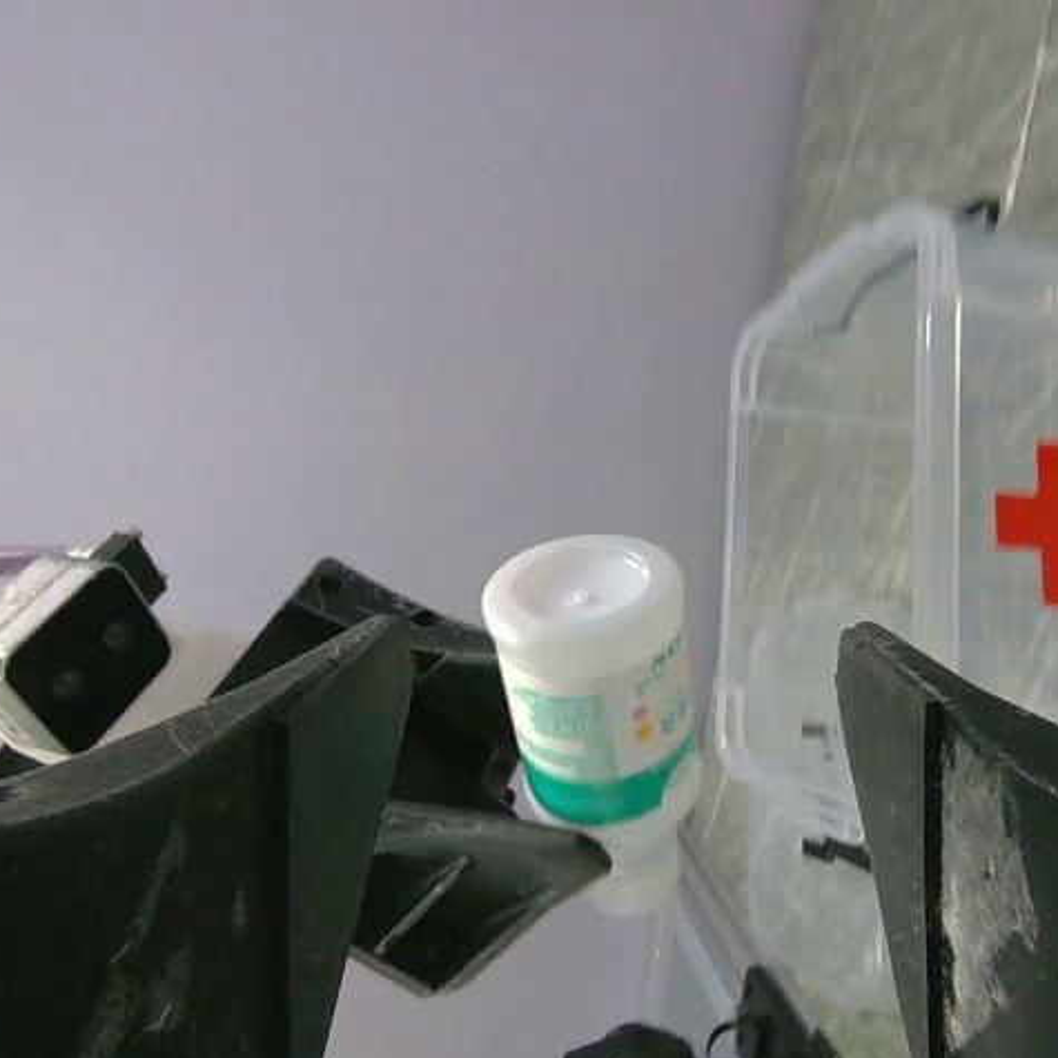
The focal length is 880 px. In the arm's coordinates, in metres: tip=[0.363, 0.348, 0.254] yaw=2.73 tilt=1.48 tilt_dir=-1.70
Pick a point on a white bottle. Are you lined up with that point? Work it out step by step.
White bottle: pixel (580, 611)
Spot straight below the gripper: right of the image
Error right in the image ≈ -0.040 m
Error up in the image ≈ 0.014 m
Image right, in the arm's axes = (cos(yaw), sin(yaw)) = (cos(2.73), sin(2.73)) = (-0.916, 0.400)
Image up, in the arm's axes = (-sin(yaw), cos(yaw)) = (-0.400, -0.916)
Move = error right × image right + error up × image up = -0.040 × (-0.916, 0.400) + 0.014 × (-0.400, -0.916) = (0.031, -0.029) m
New position = tip + move = (0.363, 0.348) + (0.031, -0.029) = (0.394, 0.319) m
Length of the move = √(0.031² + (-0.029)²) = 0.042 m
Lined up (within 0.02 m)? 0.042 ≥ 0.02, so no
